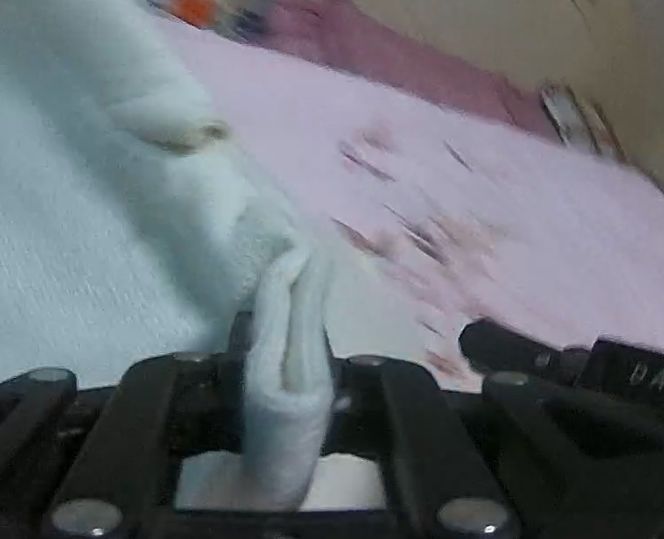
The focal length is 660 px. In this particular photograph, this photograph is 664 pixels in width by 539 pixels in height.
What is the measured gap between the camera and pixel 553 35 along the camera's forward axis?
1999 mm

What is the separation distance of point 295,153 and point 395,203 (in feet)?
0.296

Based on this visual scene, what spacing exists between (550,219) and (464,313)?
0.863ft

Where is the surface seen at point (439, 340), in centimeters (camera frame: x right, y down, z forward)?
(6.9, 4.6, 42.0)

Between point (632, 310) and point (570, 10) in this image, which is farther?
point (570, 10)

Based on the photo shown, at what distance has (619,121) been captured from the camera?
7.893 feet

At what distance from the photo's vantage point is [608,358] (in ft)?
0.592

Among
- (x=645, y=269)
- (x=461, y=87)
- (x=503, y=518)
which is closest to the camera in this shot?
(x=503, y=518)

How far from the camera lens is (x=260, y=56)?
566 millimetres

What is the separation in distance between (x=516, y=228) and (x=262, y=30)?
45.25 inches

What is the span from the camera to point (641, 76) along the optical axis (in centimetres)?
226.6

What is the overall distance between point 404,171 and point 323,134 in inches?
3.23

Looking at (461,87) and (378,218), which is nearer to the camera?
(378,218)

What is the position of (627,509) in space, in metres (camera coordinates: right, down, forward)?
(0.033, 0.027, 0.064)

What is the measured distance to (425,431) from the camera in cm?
8.8

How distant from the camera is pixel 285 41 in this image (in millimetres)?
1538

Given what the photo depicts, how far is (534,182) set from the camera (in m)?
0.719
